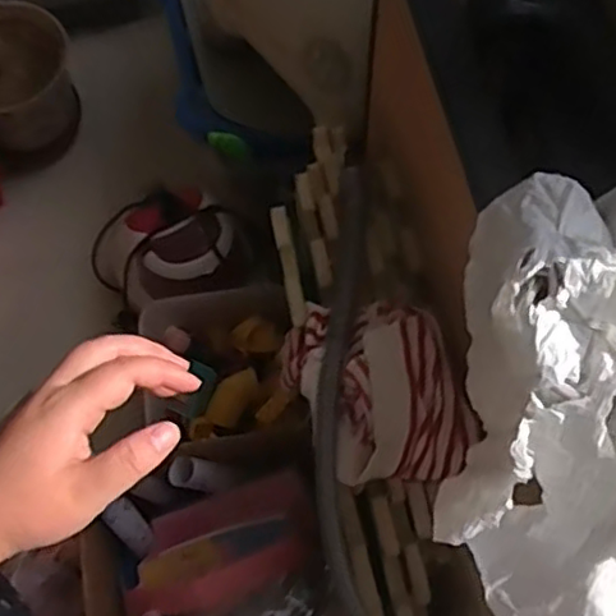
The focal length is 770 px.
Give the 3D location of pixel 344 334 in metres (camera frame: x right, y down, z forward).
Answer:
(0.040, 0.031, 0.835)

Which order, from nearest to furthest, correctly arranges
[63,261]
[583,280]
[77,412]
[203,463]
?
1. [77,412]
2. [583,280]
3. [203,463]
4. [63,261]

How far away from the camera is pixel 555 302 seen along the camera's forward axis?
1.685ft

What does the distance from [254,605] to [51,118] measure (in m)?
1.107

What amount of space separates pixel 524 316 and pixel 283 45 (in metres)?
0.786

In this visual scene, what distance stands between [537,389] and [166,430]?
0.245m

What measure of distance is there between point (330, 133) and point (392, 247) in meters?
0.198

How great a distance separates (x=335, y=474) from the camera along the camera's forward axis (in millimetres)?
779

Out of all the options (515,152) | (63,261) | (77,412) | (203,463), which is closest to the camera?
(77,412)

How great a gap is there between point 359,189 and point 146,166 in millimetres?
924

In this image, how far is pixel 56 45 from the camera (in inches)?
60.24

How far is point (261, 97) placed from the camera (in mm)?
1295

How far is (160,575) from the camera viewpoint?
1039 millimetres

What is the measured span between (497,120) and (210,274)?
0.689 m

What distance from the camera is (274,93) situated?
1289 mm

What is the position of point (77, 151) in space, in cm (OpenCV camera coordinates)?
(-50.0, -33.4, 170.9)

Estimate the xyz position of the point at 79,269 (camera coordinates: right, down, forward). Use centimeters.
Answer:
(-49.3, -7.9, 168.1)

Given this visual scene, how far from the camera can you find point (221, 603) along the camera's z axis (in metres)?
0.925

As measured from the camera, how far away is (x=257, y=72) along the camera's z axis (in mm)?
1288

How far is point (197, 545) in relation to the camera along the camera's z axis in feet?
3.436

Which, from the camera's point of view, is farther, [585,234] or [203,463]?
[203,463]

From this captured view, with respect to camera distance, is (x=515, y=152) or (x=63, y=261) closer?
(x=515, y=152)

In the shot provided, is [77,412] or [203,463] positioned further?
[203,463]
